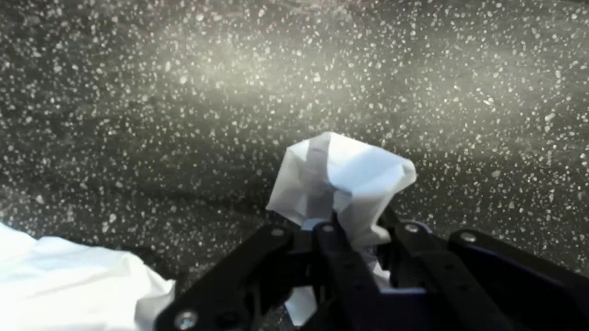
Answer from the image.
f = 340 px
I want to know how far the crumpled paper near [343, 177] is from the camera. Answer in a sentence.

In this image, the depth of the crumpled paper near [343, 177] is roughly 141 mm.

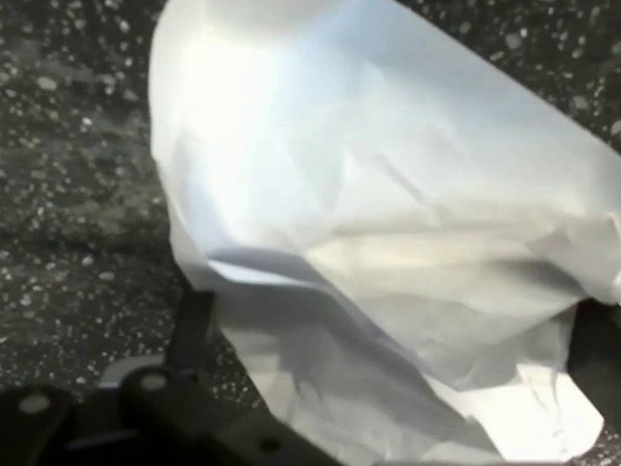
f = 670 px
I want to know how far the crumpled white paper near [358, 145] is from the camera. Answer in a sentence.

In this image, the depth of the crumpled white paper near [358, 145] is roughly 144 mm.

